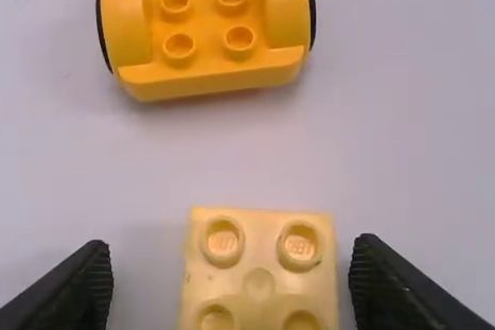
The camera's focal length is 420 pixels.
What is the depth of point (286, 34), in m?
0.112
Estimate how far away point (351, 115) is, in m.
0.126
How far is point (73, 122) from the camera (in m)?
0.127
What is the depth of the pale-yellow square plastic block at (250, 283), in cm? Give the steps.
True size: about 3.1 cm
Edges: (183, 283), (337, 283)
Apparent size = 337 - 183 = 154 px
Depth = focal length * true size / apparent size = 420 * 3.1 / 154 = 8.5 cm
